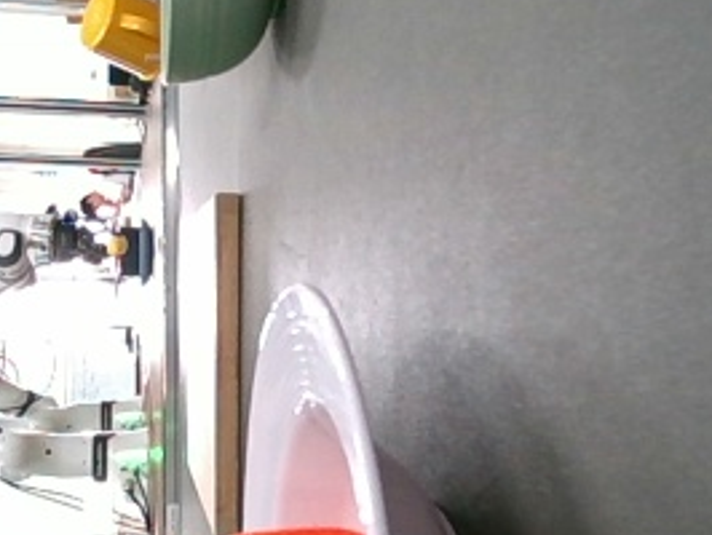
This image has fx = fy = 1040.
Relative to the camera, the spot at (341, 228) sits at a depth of 37 centimeters.
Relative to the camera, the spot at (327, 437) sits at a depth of 28 centimeters.
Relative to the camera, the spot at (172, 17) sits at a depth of 50 centimeters.
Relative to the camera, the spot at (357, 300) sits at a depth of 35 centimeters.
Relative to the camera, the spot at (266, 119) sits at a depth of 57 centimeters.
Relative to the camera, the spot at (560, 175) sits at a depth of 19 centimeters.
